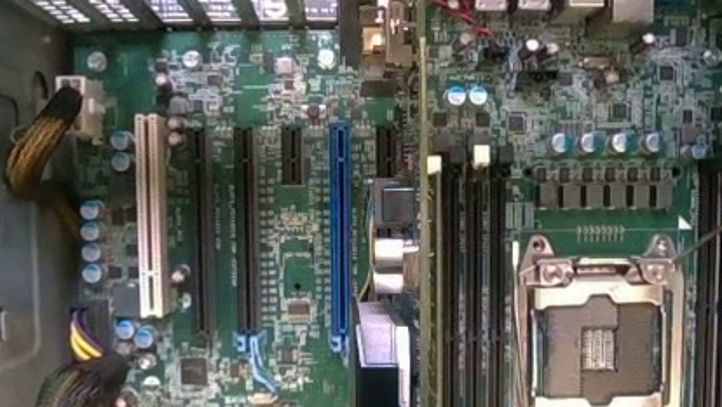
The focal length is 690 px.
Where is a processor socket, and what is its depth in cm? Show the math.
Location: (595, 318)
Edge pixels: (517, 348), (682, 348)
Size in the image = 682 − 517 = 165 px
Actual size ≈ 7.6 cm
Depth = focal length × actual size ÷ size in the image = 690 × 7.6 ÷ 165 = 31.8 cm
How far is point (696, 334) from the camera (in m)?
0.310
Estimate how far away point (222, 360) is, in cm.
30.8
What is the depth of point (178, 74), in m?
0.297
